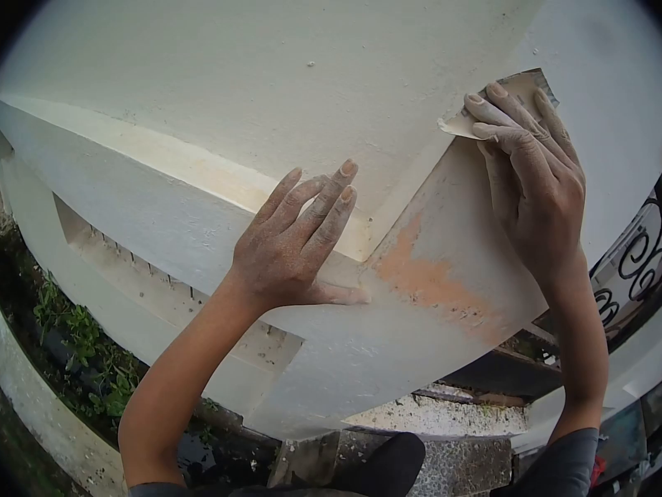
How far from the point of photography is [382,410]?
62.6cm

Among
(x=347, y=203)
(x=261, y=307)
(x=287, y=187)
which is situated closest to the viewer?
(x=347, y=203)

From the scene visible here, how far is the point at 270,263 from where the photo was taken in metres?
0.203

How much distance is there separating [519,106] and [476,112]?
0.032 metres

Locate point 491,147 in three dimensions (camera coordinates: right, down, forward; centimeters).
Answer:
(9.3, -6.1, 12.0)

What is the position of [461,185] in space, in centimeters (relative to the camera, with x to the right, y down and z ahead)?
(9.5, -4.7, 16.5)

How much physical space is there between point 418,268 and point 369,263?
1.78 inches

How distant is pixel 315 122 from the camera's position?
0.712ft

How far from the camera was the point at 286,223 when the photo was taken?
7.74 inches

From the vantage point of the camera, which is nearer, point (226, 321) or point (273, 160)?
point (226, 321)

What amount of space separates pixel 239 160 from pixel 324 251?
0.507ft

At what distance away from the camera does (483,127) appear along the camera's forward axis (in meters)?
0.120

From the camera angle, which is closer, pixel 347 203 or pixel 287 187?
pixel 347 203

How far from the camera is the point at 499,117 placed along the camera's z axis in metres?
0.114

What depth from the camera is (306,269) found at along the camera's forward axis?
0.645 feet

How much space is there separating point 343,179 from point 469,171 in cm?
9.3

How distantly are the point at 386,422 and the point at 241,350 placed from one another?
18.09 inches

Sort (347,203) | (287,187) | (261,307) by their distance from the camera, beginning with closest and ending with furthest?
(347,203)
(287,187)
(261,307)

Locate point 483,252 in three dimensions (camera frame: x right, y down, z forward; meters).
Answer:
(0.133, 0.002, 0.193)

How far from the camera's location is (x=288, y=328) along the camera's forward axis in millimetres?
326

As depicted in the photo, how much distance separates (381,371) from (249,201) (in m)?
0.311

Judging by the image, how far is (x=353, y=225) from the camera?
0.863 ft
